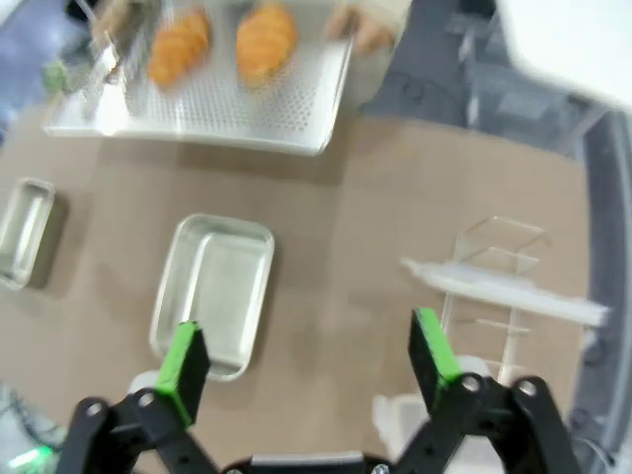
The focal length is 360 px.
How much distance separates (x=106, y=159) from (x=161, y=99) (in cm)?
23.0

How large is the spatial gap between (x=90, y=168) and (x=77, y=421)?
0.586 meters

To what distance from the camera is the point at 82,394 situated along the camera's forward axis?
44.1cm

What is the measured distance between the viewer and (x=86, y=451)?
0.065 meters

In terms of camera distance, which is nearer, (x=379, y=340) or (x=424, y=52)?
(x=379, y=340)

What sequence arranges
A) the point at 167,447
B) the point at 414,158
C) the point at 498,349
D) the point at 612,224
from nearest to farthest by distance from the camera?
the point at 167,447 < the point at 498,349 < the point at 414,158 < the point at 612,224

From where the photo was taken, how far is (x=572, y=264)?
0.405 metres

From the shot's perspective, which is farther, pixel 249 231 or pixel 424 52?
pixel 424 52

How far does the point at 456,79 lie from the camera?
4.706ft

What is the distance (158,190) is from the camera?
498mm

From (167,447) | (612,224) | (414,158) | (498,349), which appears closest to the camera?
(167,447)

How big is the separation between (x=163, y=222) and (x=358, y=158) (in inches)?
11.40

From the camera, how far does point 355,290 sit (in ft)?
1.424

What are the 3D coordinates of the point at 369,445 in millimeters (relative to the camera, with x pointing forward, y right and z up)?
(388, 65, -245)

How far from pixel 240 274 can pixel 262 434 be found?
0.208 meters

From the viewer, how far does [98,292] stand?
473mm

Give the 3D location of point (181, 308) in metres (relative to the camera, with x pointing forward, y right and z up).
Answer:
(0.449, -0.179, -0.085)

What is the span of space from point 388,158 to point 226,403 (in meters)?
0.386

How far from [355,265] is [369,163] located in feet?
0.456

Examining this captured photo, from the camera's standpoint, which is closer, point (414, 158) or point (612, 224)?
point (414, 158)

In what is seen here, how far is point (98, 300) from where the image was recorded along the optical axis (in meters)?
0.470

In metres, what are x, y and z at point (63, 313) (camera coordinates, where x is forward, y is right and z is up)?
(0.473, -0.409, -0.112)

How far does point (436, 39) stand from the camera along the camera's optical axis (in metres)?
1.498
